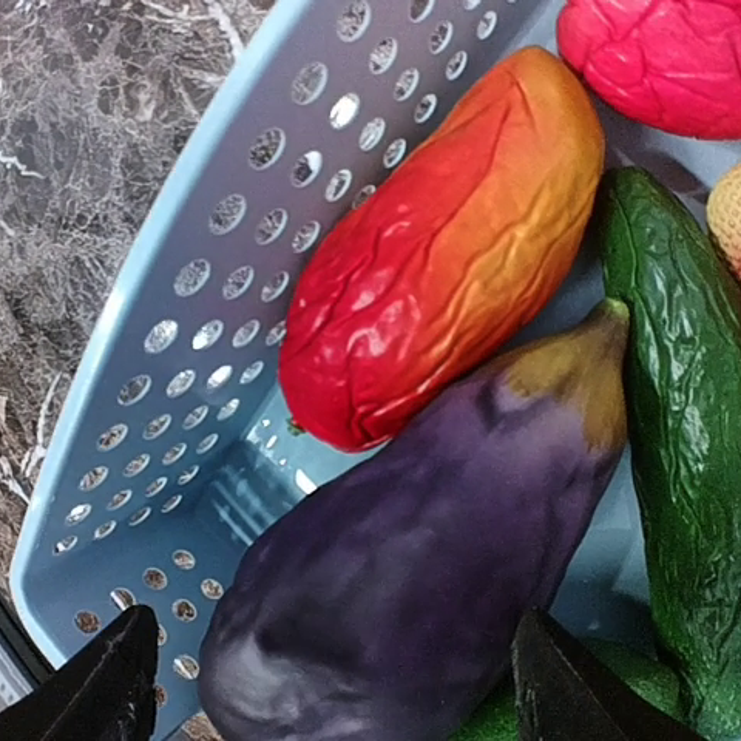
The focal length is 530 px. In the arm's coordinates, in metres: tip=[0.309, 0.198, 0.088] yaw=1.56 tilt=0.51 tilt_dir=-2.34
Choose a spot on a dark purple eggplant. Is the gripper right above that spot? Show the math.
Dark purple eggplant: at (365, 624)
Going straight down, the gripper lands at: (345, 628)
Gap right in the picture: about 0.004 m
Gap up in the picture: about 0.001 m
Picture right, in the arm's axes = (cos(yaw), sin(yaw)) = (cos(1.56), sin(1.56)) = (0.011, 1.000)
Picture up, in the arm's axes = (-sin(yaw), cos(yaw)) = (-1.000, 0.011)
Move = gap right * picture right + gap up * picture up = 0.004 * (0.011, 1.000) + 0.001 * (-1.000, 0.011) = (-0.001, 0.004) m
Goal = tip + move = (0.309, 0.198) + (-0.001, 0.004) = (0.308, 0.202) m
Distance to move = sqrt((-0.001)^2 + 0.004^2) = 0.004 m
Lined up (within 0.02 m)? 0.004 < 0.02, so yes
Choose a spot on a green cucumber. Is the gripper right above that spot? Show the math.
Green cucumber: at (710, 439)
Going straight down, the gripper lands at: (345, 628)
Gap right in the picture: about 0.074 m
Gap up in the picture: about 0.036 m
Picture right, in the arm's axes = (cos(yaw), sin(yaw)) = (cos(1.56), sin(1.56)) = (0.011, 1.000)
Picture up, in the arm's axes = (-sin(yaw), cos(yaw)) = (-1.000, 0.011)
Move = gap right * picture right + gap up * picture up = 0.074 * (0.011, 1.000) + 0.036 * (-1.000, 0.011) = (-0.035, 0.074) m
Goal = tip + move = (0.309, 0.198) + (-0.035, 0.074) = (0.274, 0.272) m
Distance to move = sqrt((-0.035)^2 + 0.074^2) = 0.082 m
Lined up (within 0.02 m)? 0.082 >= 0.02, so no
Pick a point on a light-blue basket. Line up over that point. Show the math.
Light-blue basket: at (175, 462)
Going straight down, the gripper lands at: (345, 628)
Gap right in the picture: about -0.069 m
Gap up in the picture: about 0.019 m
Picture right, in the arm's axes = (cos(yaw), sin(yaw)) = (cos(1.56), sin(1.56)) = (0.011, 1.000)
Picture up, in the arm's axes = (-sin(yaw), cos(yaw)) = (-1.000, 0.011)
Move = gap right * picture right + gap up * picture up = -0.069 * (0.011, 1.000) + 0.019 * (-1.000, 0.011) = (-0.020, -0.069) m
Goal = tip + move = (0.309, 0.198) + (-0.020, -0.069) = (0.289, 0.129) m
Distance to move = sqrt((-0.020)^2 + (-0.069)^2) = 0.072 m
Lined up before the move (within 0.02 m)? 0.072 >= 0.02, so no
